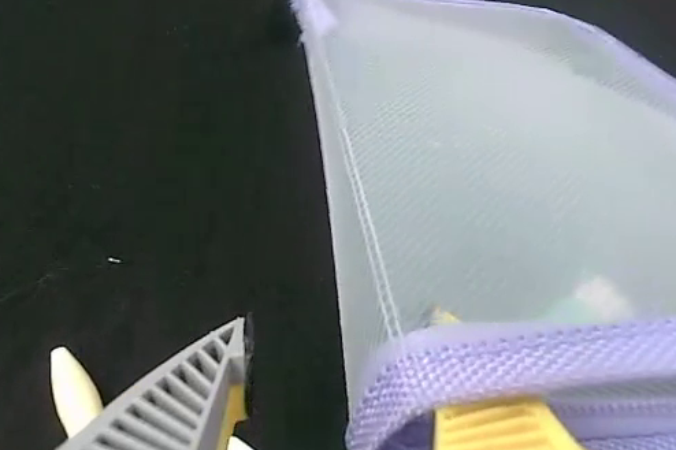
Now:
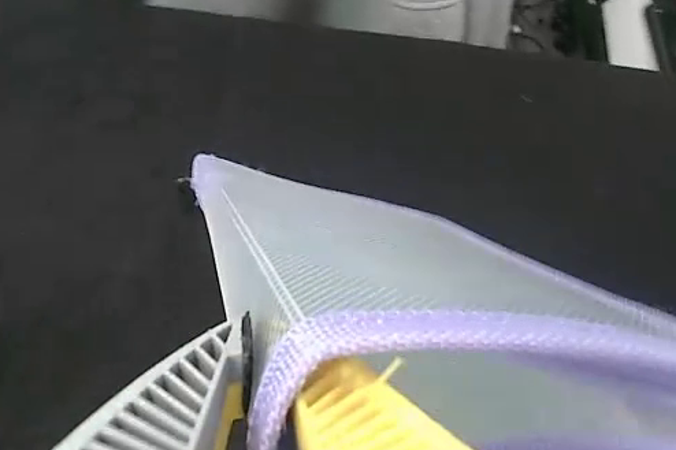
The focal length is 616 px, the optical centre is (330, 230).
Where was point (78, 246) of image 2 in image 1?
out of view
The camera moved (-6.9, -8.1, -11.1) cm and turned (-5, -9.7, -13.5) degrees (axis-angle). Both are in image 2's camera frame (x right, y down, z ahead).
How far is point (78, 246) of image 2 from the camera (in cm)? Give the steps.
Match in image 1: out of view, so can't triangulate
Estimated depth ~ 42.0 cm
